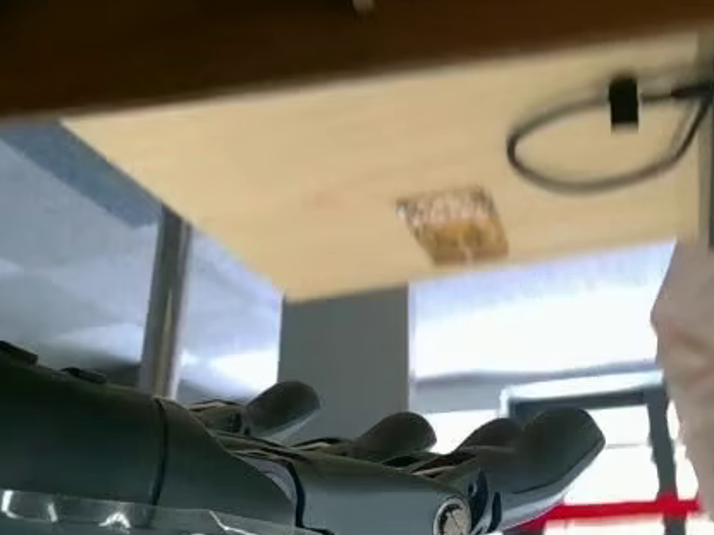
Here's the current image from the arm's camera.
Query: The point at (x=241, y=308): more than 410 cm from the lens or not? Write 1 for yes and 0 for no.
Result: 0
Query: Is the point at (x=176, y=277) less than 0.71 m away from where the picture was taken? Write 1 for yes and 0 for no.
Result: 0
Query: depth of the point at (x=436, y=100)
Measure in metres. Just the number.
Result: 0.368
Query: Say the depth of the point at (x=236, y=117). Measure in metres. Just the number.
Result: 0.387
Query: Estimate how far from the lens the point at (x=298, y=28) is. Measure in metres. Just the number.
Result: 0.143
